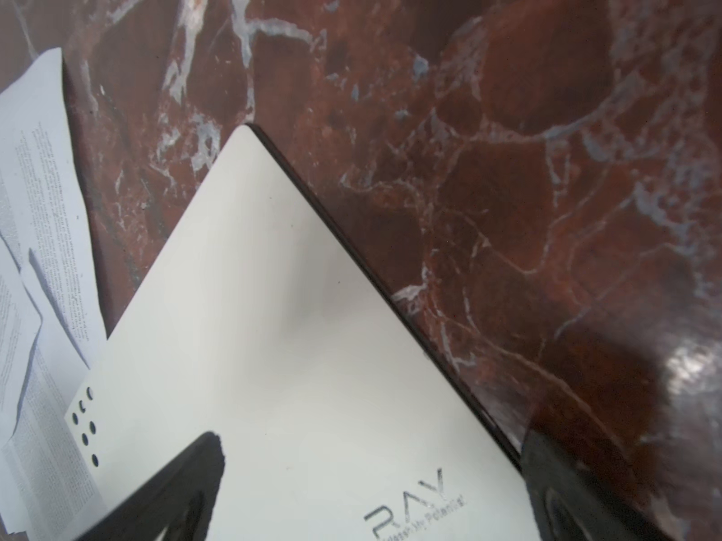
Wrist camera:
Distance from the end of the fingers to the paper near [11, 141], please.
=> Approximately 345 millimetres
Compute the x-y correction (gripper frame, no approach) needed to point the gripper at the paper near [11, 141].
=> Left by 275 millimetres; up by 67 millimetres
